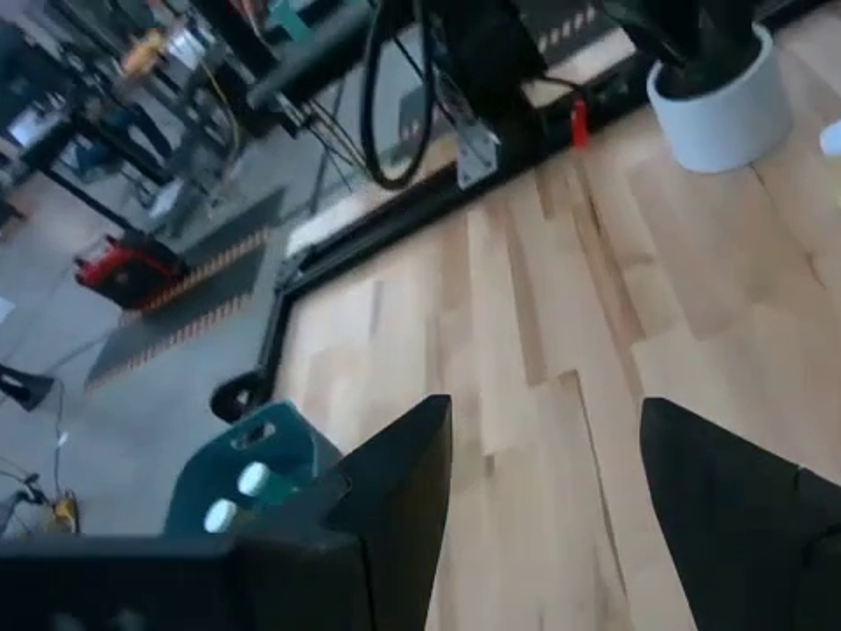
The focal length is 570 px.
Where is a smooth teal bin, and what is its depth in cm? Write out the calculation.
Pixel: (291, 447)
Edges: (170, 503), (314, 431)
Span in pixels = sqrt((314 - 170)**2 + (503 - 431)**2) = 161 px
Physical span ~ 13.5 cm
Distance from the camera = focal length * physical span / span in pixels = 570 * 13.5 / 161 = 47.8 cm
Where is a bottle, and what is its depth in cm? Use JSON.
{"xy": [265, 484], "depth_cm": 46.3}
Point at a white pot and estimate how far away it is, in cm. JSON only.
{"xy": [724, 125], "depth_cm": 42.4}
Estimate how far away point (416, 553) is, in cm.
7.9
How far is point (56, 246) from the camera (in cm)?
436.4
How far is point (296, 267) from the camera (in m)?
0.748
